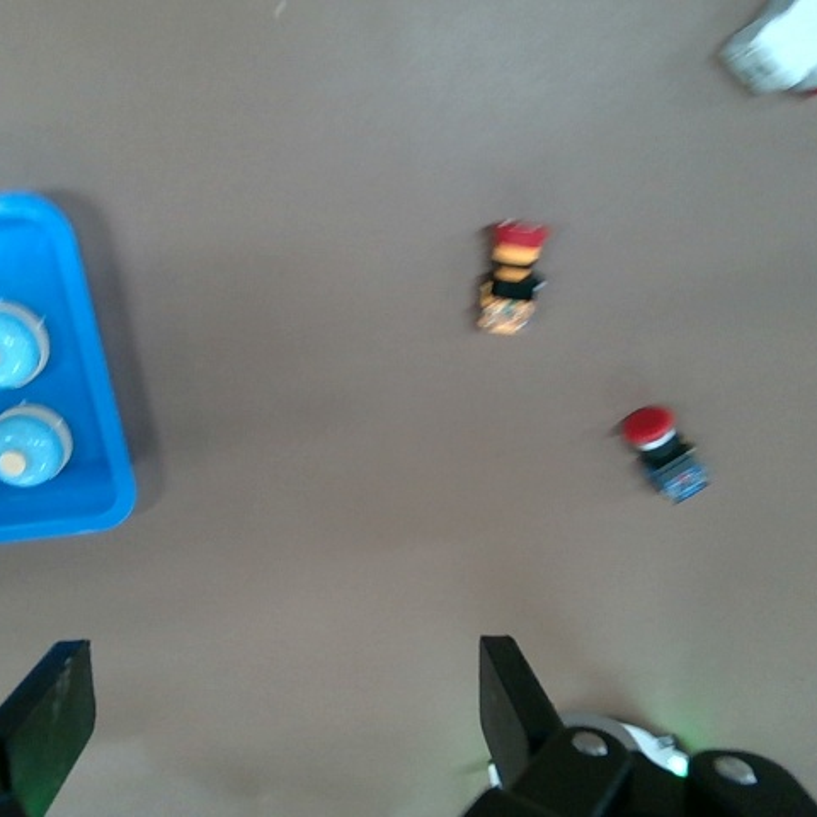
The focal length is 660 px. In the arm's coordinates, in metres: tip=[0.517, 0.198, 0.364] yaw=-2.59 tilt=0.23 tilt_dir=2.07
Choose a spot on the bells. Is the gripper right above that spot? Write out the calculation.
Bells: pixel (2, 344)
Going straight down, the gripper lands at: (314, 328)
Error right in the image ≈ -0.221 m
Error up in the image ≈ 0.002 m
Image right, in the arm's axes = (cos(yaw), sin(yaw)) = (cos(-2.59), sin(-2.59)) = (-0.852, -0.524)
Image up, in the arm's axes = (-sin(yaw), cos(yaw)) = (0.524, -0.852)
Move = error right · image right + error up · image up = -0.221 · (-0.852, -0.524) + 0.002 · (0.524, -0.852) = (0.189, 0.114) m
New position = tip + move = (0.517, 0.198) + (0.189, 0.114) = (0.706, 0.312) m
Length of the move = √(0.189² + 0.114²) = 0.221 m
Lined up (within 0.02 m)? 0.221 ≥ 0.02, so no
